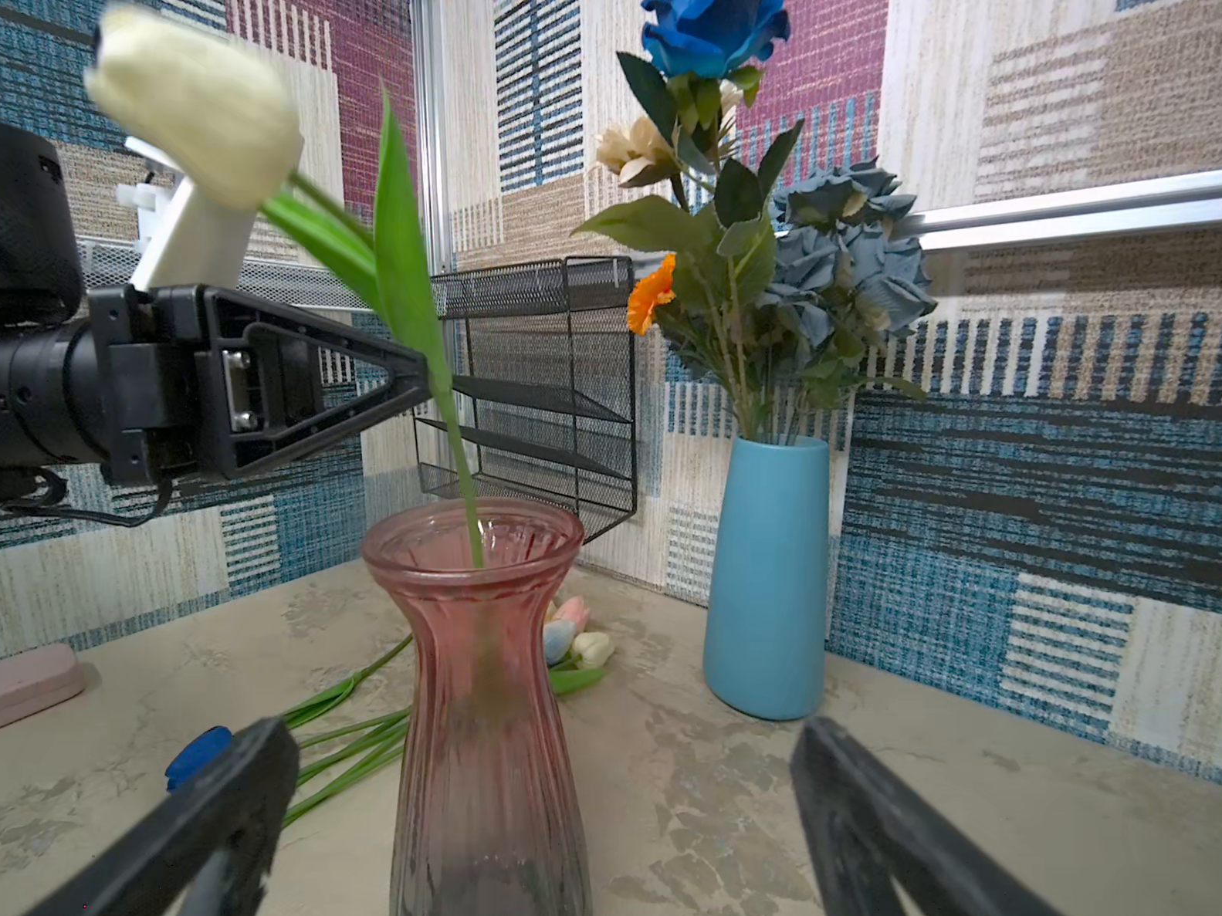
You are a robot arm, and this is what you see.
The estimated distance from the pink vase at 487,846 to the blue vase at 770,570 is 29 cm.
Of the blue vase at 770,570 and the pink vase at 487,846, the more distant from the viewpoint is the blue vase.
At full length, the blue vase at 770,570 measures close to 21 cm.
